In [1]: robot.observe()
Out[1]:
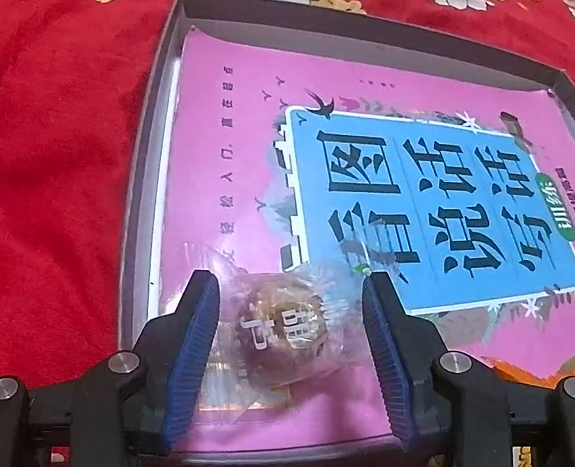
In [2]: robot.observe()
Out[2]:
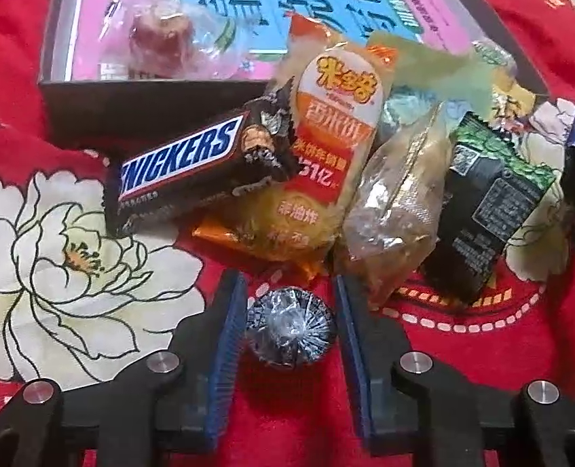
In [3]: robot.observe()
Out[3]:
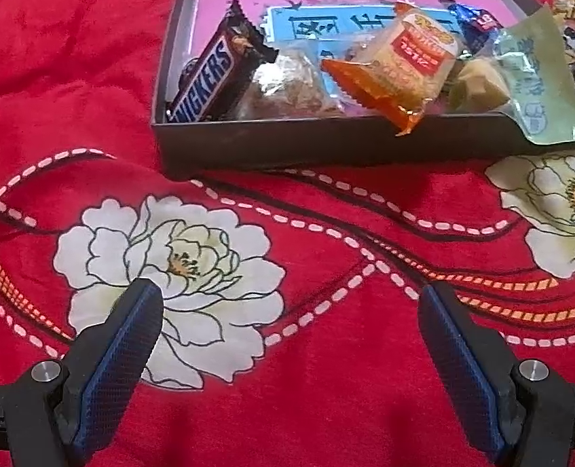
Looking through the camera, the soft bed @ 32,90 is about 25 cm away.
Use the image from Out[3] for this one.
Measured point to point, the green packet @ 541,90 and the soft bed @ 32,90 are 33 cm apart.
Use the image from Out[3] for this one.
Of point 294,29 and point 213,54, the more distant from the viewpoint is point 294,29.
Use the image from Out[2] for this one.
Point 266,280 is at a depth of 16 cm.
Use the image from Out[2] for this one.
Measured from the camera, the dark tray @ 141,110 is 16 cm away.
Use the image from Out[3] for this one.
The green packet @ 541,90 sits 19 cm from the camera.
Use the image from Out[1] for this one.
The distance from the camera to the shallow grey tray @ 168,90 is 19 cm.
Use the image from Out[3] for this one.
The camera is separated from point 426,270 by 18 cm.
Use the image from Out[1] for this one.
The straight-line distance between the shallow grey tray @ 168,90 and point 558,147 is 27 cm.
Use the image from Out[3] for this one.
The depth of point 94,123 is 23 cm.
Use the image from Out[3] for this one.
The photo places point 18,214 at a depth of 17 cm.
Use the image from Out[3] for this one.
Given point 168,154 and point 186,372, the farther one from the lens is point 168,154.
